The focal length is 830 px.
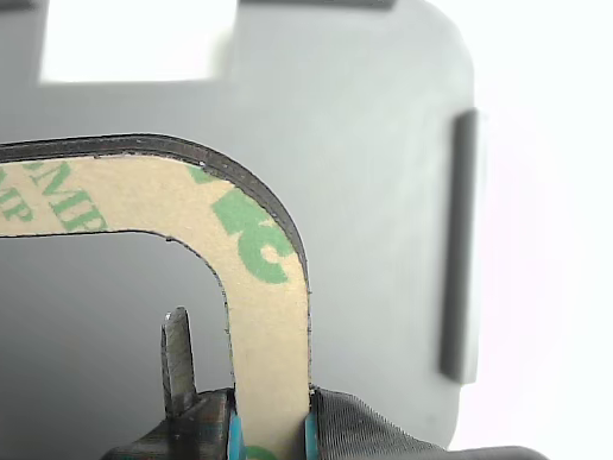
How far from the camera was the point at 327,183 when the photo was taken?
279 mm

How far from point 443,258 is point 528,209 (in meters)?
0.074

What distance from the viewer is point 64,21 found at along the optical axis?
278 millimetres

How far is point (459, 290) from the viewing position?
272mm

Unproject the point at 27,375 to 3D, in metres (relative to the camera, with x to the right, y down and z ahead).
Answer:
(-0.100, 0.051, 0.273)

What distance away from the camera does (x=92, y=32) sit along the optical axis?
0.278 meters

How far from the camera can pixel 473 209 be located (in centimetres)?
26.7

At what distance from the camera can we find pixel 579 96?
13.19 inches

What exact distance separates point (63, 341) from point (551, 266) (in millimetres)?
200

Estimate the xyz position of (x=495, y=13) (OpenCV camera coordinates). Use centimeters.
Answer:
(8.1, -9.4, 33.2)

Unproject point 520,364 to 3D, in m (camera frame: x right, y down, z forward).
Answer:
(0.090, 0.056, 0.331)

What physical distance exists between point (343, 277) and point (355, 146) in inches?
1.76

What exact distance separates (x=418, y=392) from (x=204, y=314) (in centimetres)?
7.9

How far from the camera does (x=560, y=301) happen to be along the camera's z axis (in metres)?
0.334

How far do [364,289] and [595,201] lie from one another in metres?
0.124

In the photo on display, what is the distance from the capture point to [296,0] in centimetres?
27.6

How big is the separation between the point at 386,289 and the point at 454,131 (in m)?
0.060

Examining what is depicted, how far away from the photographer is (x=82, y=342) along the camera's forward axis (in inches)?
10.78
